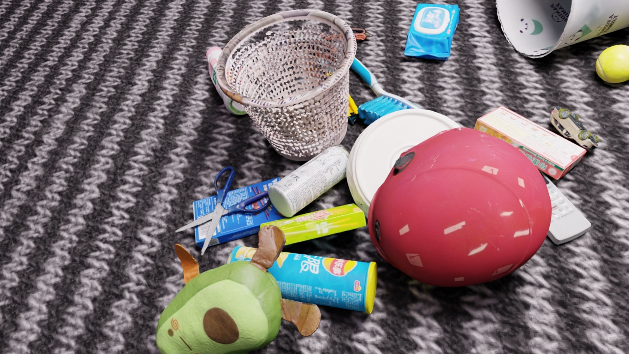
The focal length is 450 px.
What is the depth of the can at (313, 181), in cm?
74.1
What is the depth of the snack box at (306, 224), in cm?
68.9
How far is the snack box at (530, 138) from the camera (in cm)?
73.7
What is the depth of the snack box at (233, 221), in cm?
76.2
